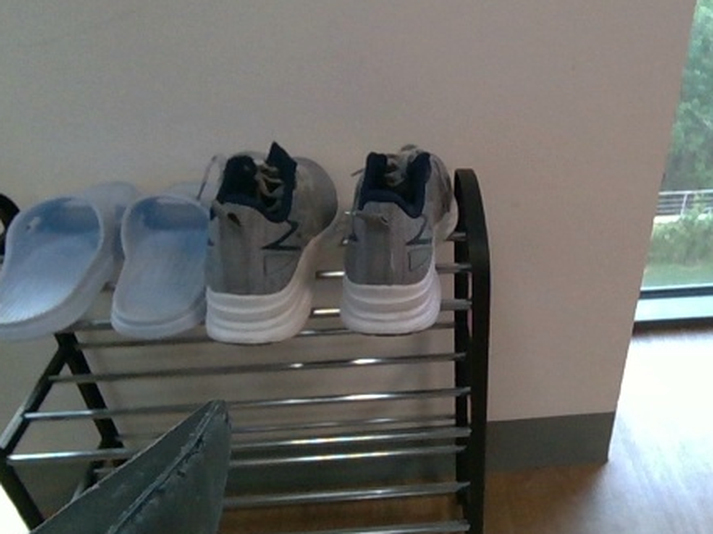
Query: Quick one: fingertip distance to the grey sneaker at pixel <275, 206>? A rough figure will do.
Result: 18 in
